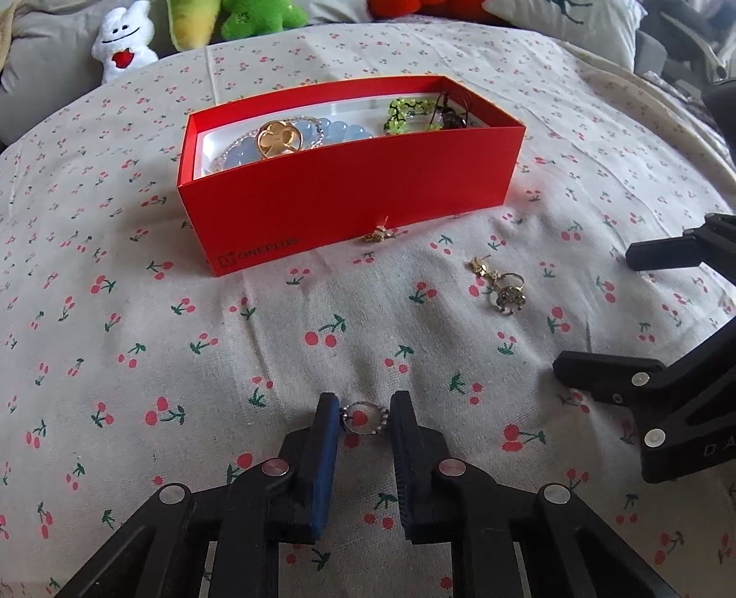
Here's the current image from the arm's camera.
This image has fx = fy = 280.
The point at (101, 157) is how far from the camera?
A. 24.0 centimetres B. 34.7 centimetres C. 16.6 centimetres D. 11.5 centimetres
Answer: A
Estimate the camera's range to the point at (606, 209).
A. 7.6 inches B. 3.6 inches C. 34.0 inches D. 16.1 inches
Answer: A
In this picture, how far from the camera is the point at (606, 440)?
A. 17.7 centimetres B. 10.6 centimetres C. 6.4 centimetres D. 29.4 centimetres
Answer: B
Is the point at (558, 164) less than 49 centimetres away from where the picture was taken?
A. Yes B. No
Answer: A
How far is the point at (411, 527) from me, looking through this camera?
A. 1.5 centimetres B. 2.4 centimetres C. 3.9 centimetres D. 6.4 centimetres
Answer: D
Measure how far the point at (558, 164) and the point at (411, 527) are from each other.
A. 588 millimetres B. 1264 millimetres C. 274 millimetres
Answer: C
